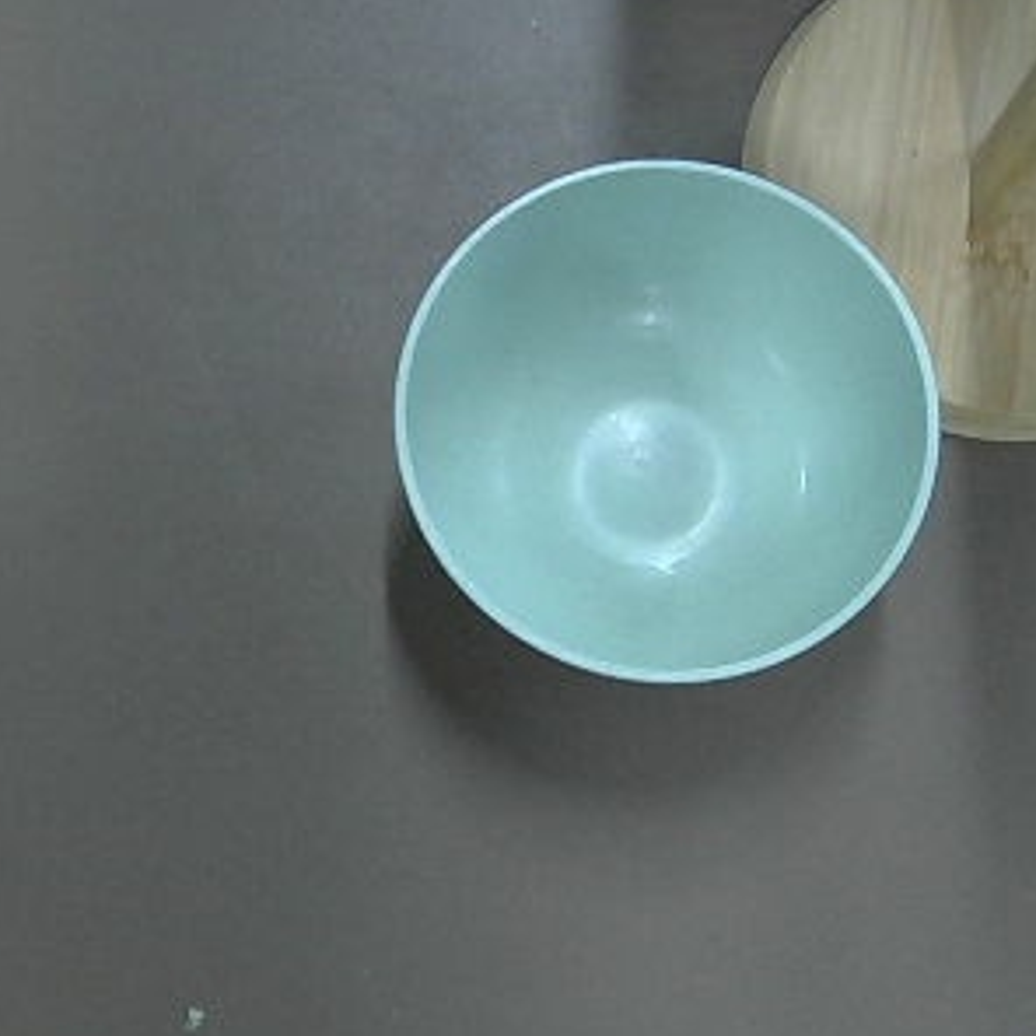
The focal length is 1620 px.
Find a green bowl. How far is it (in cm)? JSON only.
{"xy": [670, 404], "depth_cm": 44.7}
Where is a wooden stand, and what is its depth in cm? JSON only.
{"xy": [1013, 113], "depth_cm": 42.1}
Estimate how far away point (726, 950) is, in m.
0.43
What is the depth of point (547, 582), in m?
0.42
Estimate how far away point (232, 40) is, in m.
0.48
